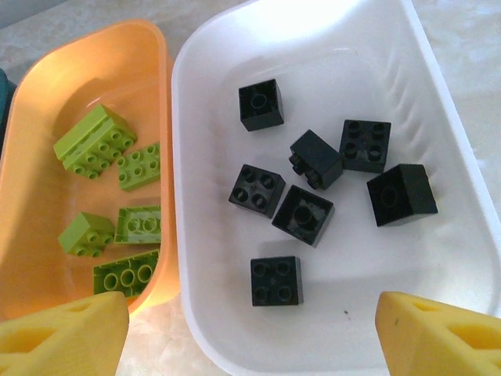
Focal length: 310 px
Q1. Say the lime green lego at (102, 136) is blown leftward. Does it drift toward the middle or the edge of the image?
1. the middle 2. the edge
A1. 2

Q2. If the white tray at (354, 59) were slid straight up to the top edge of the photo, would it still be in the right half?
1. no 2. yes
A2. 2

